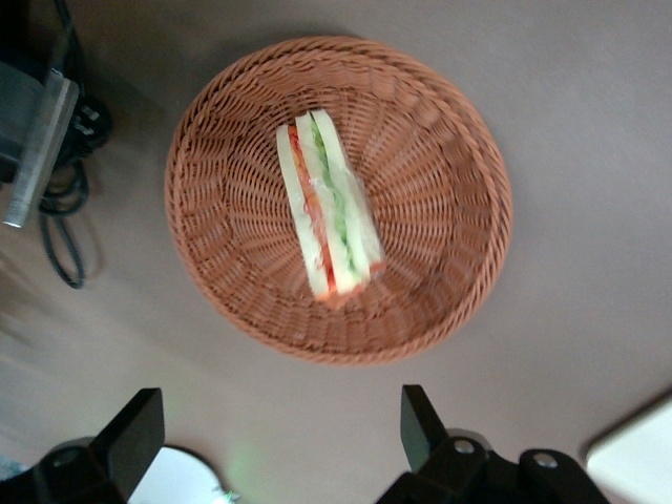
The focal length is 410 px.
(1) Is the round reddish-brown wicker basket seen at (441, 210) narrower than 0.2 metres or not? Answer in JSON.
Solution: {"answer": false}
(2) Using the small three-cornered sandwich as the anchor, say whether the round reddish-brown wicker basket seen at (441, 210) is right or left of it in the image. Answer in JSON.
Solution: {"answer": "right"}
